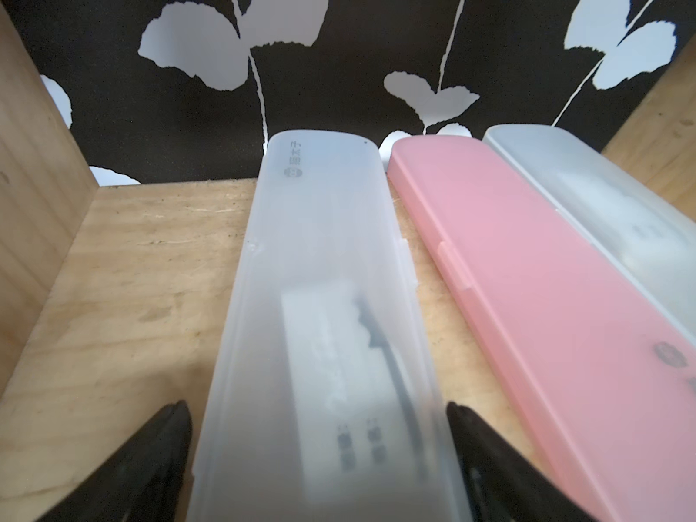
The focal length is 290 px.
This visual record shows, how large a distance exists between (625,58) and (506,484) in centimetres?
49.3

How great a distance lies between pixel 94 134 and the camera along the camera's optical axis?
0.867 feet

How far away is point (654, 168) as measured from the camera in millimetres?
228

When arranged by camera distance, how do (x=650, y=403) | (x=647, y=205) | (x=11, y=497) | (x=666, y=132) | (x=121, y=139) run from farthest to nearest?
(x=121, y=139) → (x=666, y=132) → (x=647, y=205) → (x=650, y=403) → (x=11, y=497)

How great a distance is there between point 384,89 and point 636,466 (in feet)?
1.056

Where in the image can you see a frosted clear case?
(314, 294)

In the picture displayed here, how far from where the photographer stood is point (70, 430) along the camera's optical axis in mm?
88

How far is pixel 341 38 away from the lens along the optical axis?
27.1 cm

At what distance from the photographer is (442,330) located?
135 millimetres

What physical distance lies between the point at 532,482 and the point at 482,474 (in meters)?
0.016

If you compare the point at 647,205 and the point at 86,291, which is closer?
the point at 86,291

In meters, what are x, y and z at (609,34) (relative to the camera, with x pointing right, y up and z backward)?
(0.282, 0.231, -0.345)

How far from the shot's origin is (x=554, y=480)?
10.4 cm

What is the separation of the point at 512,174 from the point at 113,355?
0.739 ft

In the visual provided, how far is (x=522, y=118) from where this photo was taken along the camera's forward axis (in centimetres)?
39.1

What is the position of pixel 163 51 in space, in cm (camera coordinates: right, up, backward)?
(-16.3, 17.2, -23.7)

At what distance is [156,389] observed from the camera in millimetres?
100

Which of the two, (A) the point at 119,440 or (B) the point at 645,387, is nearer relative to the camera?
(A) the point at 119,440
